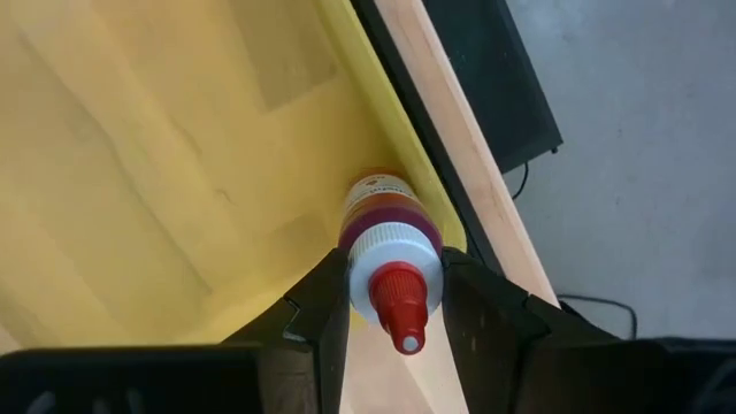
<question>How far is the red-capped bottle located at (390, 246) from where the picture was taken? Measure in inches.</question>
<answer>3.9 in from the camera.</answer>
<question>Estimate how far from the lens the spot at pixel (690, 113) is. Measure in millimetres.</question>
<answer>Somewhere near 1040 mm.</answer>
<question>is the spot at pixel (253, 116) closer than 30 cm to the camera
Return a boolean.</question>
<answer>true</answer>
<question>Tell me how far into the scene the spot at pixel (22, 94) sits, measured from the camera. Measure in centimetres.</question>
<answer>The spot at pixel (22, 94) sits about 18.3 cm away.</answer>
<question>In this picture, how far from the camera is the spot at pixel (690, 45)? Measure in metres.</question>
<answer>Roughly 1.001 m from the viewpoint.</answer>
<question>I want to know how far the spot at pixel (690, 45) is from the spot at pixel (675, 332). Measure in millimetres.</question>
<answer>I get 865 mm.</answer>
